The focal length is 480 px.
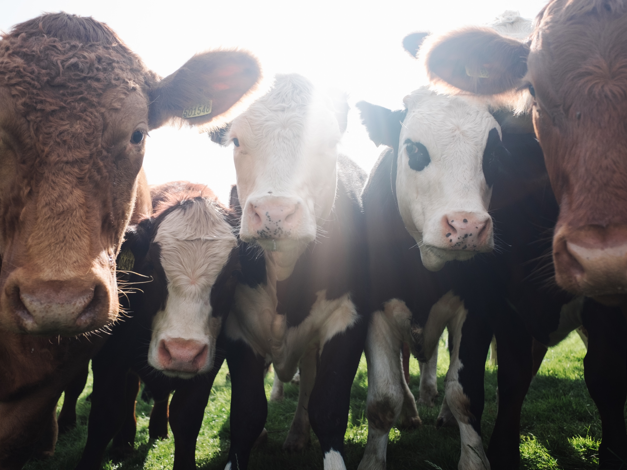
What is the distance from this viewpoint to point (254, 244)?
3087mm

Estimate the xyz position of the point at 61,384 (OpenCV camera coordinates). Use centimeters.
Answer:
(-148, 88, 293)

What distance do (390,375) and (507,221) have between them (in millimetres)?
1426

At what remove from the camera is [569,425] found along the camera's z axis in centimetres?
367

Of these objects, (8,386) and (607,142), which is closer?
(607,142)

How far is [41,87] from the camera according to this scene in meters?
2.28

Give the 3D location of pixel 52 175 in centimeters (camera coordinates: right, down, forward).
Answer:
(-112, -26, 214)

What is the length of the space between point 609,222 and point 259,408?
249cm

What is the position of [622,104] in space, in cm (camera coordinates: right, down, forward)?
(119, -51, 179)

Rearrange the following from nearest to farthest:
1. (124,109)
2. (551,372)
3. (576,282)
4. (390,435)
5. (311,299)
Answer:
(576,282), (124,109), (311,299), (390,435), (551,372)

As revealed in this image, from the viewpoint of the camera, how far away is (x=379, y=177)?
4366 mm

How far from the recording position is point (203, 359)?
3.11m

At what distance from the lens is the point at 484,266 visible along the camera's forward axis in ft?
11.5

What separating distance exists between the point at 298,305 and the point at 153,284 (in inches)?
42.6

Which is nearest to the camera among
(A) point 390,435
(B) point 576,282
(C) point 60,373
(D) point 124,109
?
(B) point 576,282

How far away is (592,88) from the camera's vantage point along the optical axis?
1878 mm

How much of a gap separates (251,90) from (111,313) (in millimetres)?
1797

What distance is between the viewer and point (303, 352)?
12.2 feet

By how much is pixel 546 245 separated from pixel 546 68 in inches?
60.2

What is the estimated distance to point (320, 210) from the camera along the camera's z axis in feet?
10.8

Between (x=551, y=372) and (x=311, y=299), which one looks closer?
(x=311, y=299)

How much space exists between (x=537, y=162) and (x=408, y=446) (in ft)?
7.79

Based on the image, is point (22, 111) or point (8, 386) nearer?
point (22, 111)
